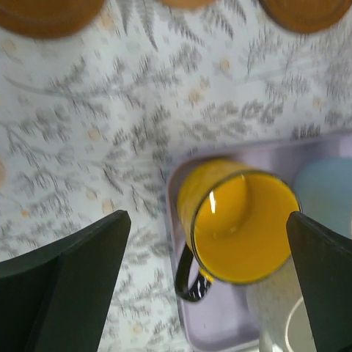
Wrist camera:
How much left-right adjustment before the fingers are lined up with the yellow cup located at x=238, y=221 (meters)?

right by 0.028 meters

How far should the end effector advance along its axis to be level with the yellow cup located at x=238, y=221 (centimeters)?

around 7.0 centimeters

